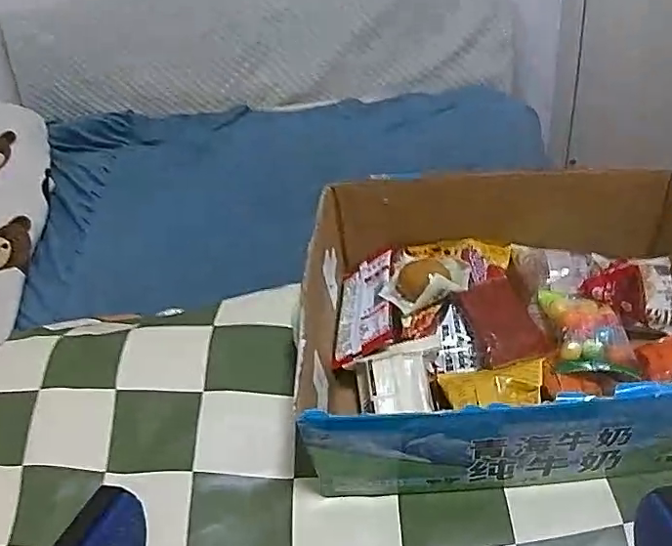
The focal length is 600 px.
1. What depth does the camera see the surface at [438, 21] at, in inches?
63 inches.
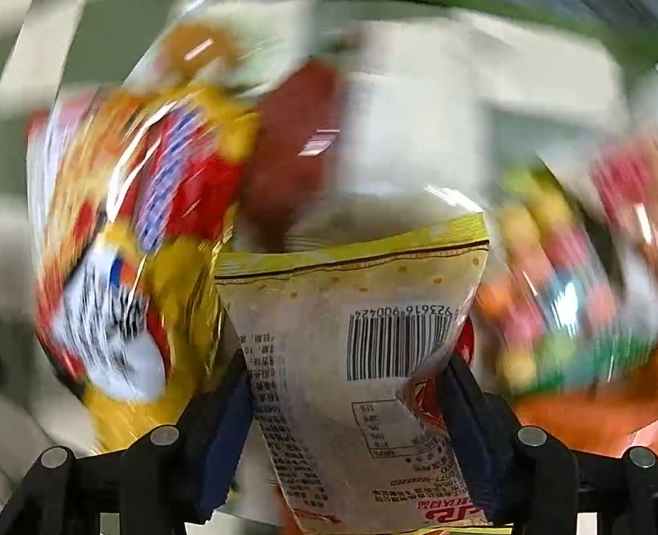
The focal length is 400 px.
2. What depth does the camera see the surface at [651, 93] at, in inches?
6 inches.
